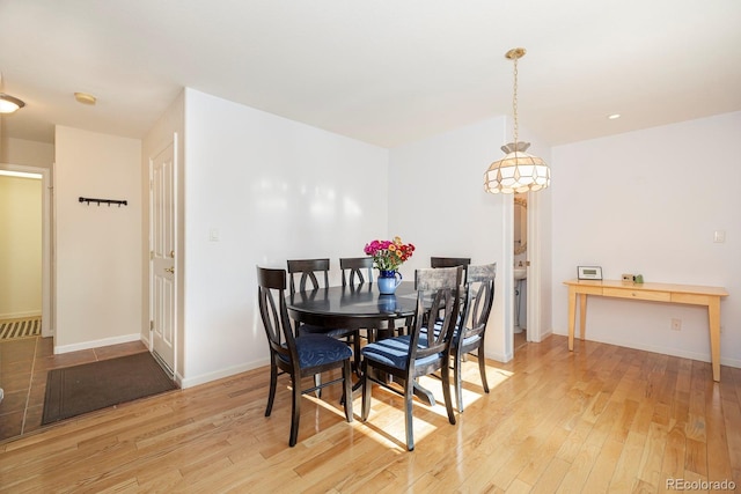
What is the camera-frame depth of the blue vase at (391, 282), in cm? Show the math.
Edges: (377, 280), (402, 280)
Actual size across the view ≈ 19.2 cm
Size in pixels = 402 - 377 = 25 px
Focal length ≈ 330 px
Distance from the camera = focal length × actual size / size in pixels = 330 × 19.2 / 25 = 253.4 cm
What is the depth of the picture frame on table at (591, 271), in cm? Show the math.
Edges: (577, 272), (602, 272)
Actual size across the view ≈ 28.8 cm
Size in pixels = 602 - 577 = 25 px
Distance from the camera = focal length × actual size / size in pixels = 330 × 28.8 / 25 = 380.2 cm
